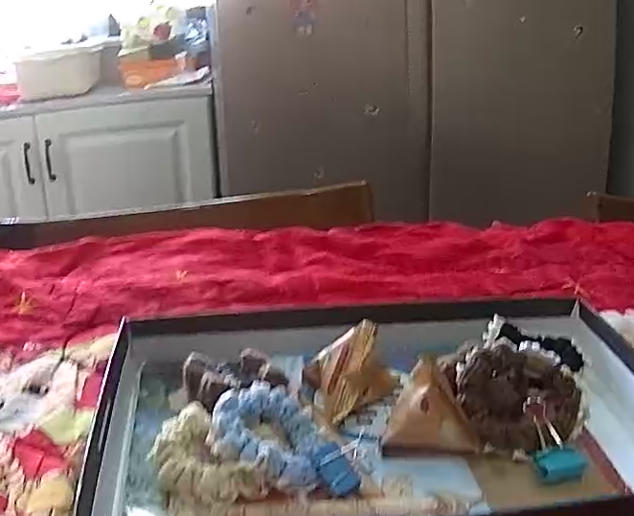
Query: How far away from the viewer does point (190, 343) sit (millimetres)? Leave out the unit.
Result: 456
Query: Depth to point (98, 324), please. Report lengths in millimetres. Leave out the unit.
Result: 529
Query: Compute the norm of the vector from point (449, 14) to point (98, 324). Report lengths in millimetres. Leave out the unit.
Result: 1191
